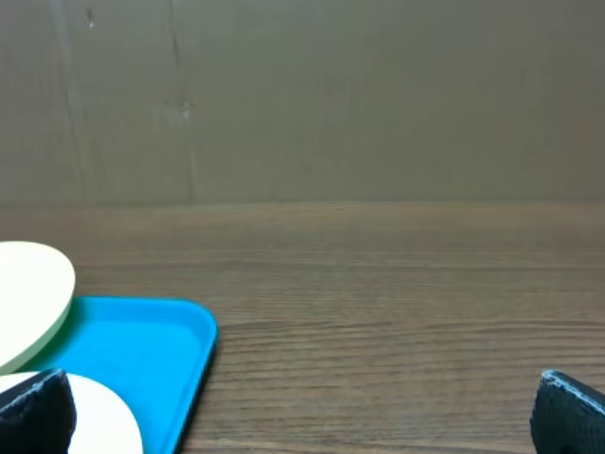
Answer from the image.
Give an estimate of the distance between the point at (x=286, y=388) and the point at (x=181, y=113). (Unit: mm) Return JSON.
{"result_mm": 388}
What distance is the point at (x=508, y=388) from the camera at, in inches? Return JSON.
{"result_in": 13.3}
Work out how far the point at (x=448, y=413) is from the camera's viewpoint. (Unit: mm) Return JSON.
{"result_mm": 319}
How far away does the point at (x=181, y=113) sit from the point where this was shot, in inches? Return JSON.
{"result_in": 23.5}
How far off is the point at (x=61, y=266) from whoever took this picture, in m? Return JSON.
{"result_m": 0.423}
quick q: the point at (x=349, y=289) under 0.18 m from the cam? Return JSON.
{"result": false}
